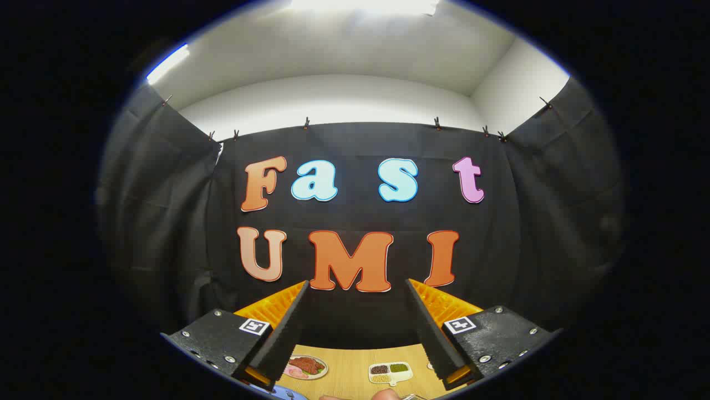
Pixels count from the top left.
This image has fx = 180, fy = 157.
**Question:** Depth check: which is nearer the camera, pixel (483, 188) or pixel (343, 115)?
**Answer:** pixel (483, 188)

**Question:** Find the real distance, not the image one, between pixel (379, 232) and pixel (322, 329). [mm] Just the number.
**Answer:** 586

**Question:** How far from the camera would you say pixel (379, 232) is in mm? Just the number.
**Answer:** 709

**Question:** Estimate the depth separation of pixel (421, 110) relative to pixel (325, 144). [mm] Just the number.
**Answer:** 404

